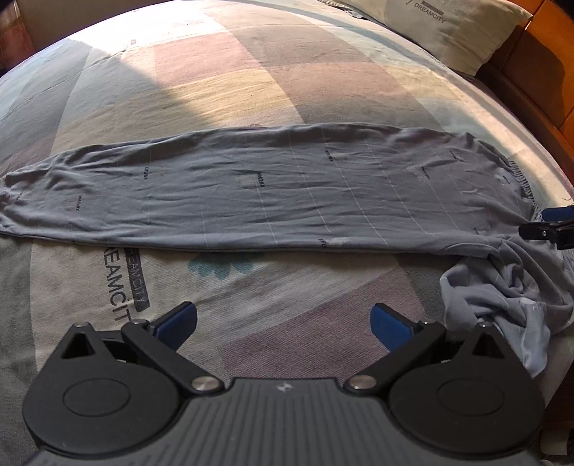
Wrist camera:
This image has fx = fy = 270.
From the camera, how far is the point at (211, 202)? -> 9.4 in
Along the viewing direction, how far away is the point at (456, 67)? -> 20.5 in
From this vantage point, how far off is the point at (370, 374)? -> 2.5 in
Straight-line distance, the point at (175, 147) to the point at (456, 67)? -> 30.2 in
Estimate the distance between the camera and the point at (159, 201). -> 9.2 in
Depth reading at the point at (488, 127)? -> 15.7 in
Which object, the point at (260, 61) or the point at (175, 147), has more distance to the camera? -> the point at (260, 61)
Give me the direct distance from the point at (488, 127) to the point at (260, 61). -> 18.5 in
